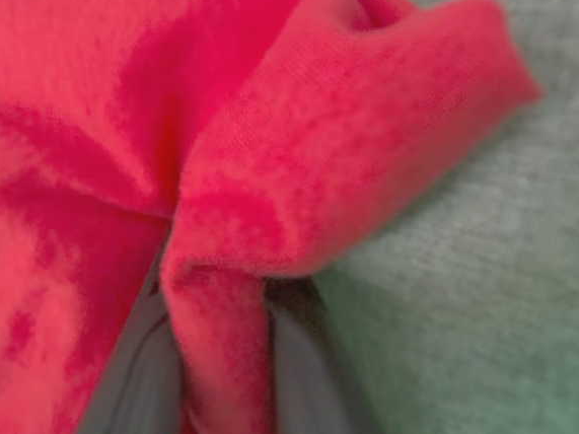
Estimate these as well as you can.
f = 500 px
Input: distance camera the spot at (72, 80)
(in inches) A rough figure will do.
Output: Looks like 3 in.
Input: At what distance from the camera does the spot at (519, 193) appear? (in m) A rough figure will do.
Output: Maybe 0.08 m.
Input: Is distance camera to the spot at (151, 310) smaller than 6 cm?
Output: no
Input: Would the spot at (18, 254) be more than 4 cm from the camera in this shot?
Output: yes
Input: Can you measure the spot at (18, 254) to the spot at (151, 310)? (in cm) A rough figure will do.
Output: That's roughly 4 cm.
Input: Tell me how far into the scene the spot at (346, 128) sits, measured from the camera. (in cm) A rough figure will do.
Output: It's roughly 7 cm from the lens.
